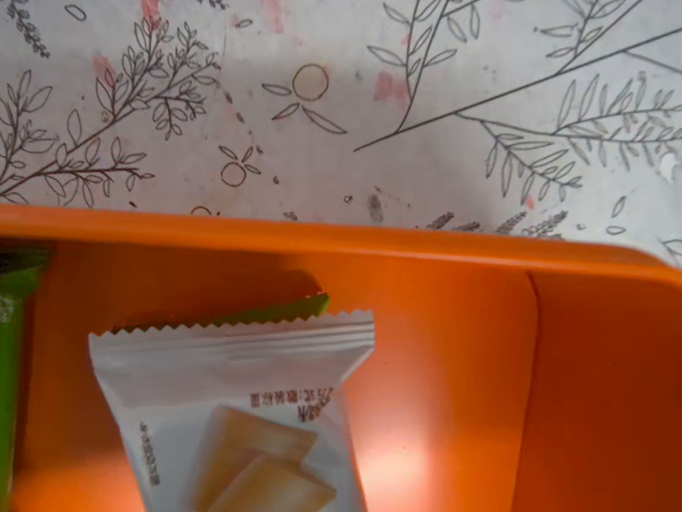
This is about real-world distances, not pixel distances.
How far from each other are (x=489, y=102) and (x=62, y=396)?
0.415 feet

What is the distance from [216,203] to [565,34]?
91 mm

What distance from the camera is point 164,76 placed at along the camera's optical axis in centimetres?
11.3

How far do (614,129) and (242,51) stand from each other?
93 millimetres

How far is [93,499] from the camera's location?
11.3cm

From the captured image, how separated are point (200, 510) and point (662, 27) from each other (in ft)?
0.490

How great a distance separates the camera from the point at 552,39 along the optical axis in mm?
131

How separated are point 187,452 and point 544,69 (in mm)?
118

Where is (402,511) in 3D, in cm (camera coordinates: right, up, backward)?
(1.6, -6.6, -13.2)

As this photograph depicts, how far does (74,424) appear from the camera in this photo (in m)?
0.111

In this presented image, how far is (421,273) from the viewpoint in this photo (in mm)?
128

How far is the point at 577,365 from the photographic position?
12.2 cm

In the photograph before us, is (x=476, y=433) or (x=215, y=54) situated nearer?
(x=215, y=54)

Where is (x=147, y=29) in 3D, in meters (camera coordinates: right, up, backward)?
(-0.046, 0.049, -0.111)

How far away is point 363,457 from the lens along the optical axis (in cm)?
12.9

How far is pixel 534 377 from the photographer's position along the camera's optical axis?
0.445 ft

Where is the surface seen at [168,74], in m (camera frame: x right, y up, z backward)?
(-0.042, 0.040, -0.113)

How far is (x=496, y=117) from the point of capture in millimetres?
130

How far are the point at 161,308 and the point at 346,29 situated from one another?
0.077 metres

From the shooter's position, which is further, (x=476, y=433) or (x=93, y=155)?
(x=476, y=433)
